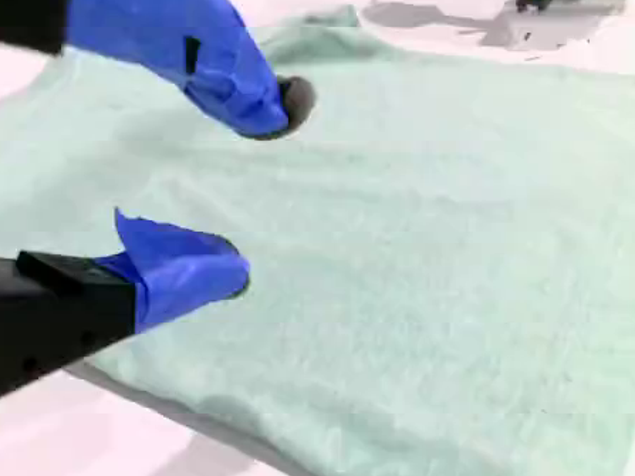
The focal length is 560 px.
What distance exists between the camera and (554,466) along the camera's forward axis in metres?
0.21

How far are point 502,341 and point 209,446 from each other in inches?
5.31

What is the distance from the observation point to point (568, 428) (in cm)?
21.7

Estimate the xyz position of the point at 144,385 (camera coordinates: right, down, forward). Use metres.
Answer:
(-0.080, 0.068, 0.248)

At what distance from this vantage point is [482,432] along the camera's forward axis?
21.7 centimetres

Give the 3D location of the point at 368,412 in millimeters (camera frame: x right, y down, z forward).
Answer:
(21, 72, 227)

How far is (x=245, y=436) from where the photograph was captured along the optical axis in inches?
8.94

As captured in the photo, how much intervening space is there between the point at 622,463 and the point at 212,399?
16.3cm

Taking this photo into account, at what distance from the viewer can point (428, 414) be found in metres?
0.22

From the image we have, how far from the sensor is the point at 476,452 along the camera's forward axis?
21.1cm

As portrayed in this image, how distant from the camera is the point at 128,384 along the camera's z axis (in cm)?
25.0

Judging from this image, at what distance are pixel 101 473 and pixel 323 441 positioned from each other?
93 millimetres

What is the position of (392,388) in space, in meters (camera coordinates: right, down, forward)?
(0.032, 0.064, 0.234)

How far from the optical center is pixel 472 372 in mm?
238

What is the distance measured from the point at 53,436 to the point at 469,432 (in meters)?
0.18

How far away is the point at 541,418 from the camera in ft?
0.72

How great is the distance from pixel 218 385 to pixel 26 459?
88 millimetres

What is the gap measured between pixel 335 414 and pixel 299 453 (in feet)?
0.07
